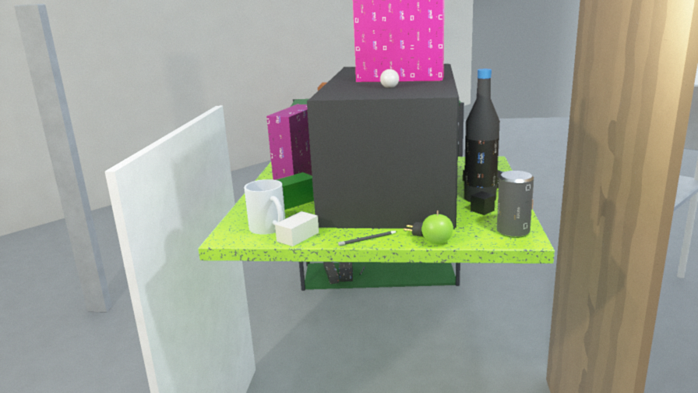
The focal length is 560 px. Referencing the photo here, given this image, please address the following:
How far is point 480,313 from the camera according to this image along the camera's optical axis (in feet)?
7.576

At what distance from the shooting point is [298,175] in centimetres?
136.8

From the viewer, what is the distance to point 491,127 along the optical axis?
123.7 cm

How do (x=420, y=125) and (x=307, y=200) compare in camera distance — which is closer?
(x=420, y=125)

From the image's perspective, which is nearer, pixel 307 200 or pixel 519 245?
pixel 519 245

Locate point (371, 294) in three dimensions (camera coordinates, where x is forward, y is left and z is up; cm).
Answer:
(249.9, -9.9, -43.7)

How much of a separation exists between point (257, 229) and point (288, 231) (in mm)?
103

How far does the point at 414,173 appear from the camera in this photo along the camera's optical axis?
44.77 inches

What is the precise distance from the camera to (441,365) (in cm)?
200.7

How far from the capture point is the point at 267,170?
5.334 feet

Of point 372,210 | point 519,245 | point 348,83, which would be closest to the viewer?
point 519,245

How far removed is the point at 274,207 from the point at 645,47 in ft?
2.600

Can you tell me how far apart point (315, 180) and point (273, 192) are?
90 mm

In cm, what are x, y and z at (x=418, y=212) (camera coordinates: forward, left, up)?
(116.5, -14.5, -3.3)

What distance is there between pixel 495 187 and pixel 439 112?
0.300 meters

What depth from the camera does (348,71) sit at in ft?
4.924

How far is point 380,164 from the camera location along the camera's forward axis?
1.141 meters

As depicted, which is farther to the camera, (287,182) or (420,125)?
(287,182)

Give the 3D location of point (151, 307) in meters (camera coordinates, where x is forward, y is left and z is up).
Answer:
(1.241, 0.438, -0.246)

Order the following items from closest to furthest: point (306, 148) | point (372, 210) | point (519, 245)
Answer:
point (519, 245) → point (372, 210) → point (306, 148)

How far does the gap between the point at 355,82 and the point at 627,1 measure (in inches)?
23.51

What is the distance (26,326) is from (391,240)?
1979 millimetres

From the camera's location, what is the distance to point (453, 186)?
1136 millimetres
